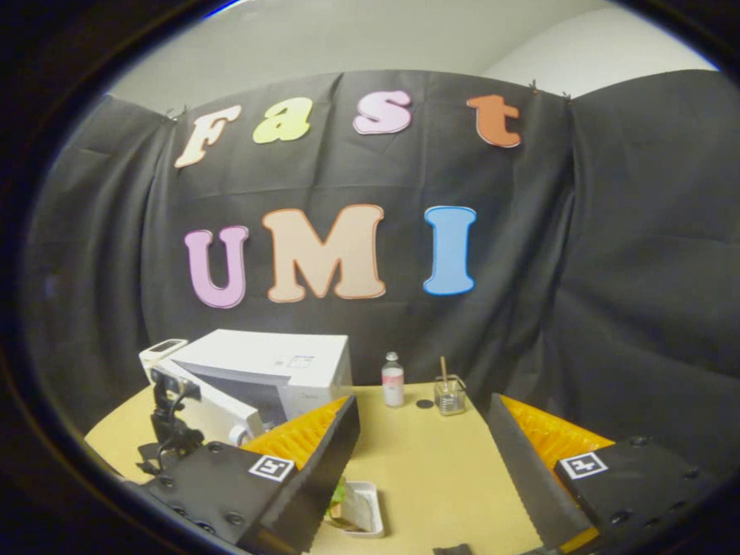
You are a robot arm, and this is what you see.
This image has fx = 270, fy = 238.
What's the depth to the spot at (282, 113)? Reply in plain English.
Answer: I'd estimate 0.786 m.
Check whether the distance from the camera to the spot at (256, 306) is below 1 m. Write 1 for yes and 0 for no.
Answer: 1
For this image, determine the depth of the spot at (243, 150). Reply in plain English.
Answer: 0.799 m from the camera.
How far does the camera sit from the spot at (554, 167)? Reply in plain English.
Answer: The camera is 0.712 m from the spot at (554, 167).
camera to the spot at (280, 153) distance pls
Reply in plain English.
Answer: The depth is 0.800 m.
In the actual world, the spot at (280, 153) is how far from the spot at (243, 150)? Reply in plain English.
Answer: That's roughly 0.163 m.
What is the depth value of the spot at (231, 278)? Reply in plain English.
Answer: Maybe 0.838 m.
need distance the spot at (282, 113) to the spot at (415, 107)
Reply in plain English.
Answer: Somewhere around 0.486 m.
